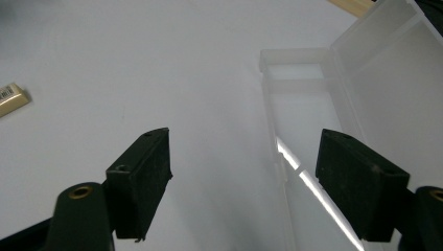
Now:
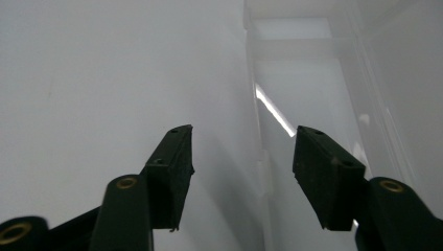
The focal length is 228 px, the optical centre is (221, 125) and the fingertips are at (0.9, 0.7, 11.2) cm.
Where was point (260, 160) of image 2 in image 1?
[276, 162]
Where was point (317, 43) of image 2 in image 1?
[313, 82]
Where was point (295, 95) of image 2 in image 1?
[299, 119]
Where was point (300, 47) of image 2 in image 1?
[301, 85]
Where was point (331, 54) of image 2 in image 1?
[324, 90]
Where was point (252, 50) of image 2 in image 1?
[266, 87]
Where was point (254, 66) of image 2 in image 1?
[269, 97]
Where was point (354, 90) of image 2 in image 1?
[341, 116]
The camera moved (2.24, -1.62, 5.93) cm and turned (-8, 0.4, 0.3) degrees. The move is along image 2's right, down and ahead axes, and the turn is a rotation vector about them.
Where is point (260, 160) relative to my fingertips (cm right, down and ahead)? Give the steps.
Match in image 1: (276, 162)
Lens distortion: small
With the camera's turn undone = (276, 162) rotated by (8, -0.4, -0.3) degrees = (274, 130)
Shift in y = 130 - 160 = -30 px
Pixels from centre = 130 - 125 = 5 px
Depth = (focal length * move down - pixels from centre * move ahead) / shift = (228 * (-1.62) - 5 * 5.93) / (-30) = (-369.36 - 29.65) / (-30) = -399.01 / (-30) = 13.3 cm
Right of the camera = (x - centre x) * depth / focal length = (260 - 221) * 13.3 / 228 = 2.3 cm
Down from the camera = (y - centre y) * depth / focal length = (160 - 125) * 13.3 / 228 = 2.0 cm
Offset = (right, down, depth) - fingertips = (2.3, 2.0, 13.3) - (0.9, 0.7, 11.2) = (1.4, 1.3, 2.1) cm
If I closed now, would that point be between the fingertips? no
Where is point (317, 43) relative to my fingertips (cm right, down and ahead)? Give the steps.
Match in image 1: (313, 82)
Lens distortion: small
With the camera's turn undone = (313, 82) rotated by (8, -0.4, -0.3) degrees = (314, 48)
Shift in y = 48 - 43 = 5 px, too small to triangulate
Estimated depth ~ 17.5 cm
Right of the camera = (x - centre x) * depth / focal length = (317 - 221) * 17.5 / 228 = 7.4 cm
Down from the camera = (y - centre y) * depth / focal length = (43 - 125) * 17.5 / 228 = -6.3 cm
Offset = (right, down, depth) - fingertips = (7.4, -6.3, 17.5) - (0.9, 0.7, 11.2) = (6.5, -7.0, 6.3) cm
If I closed now, would that point be between the fingertips? no
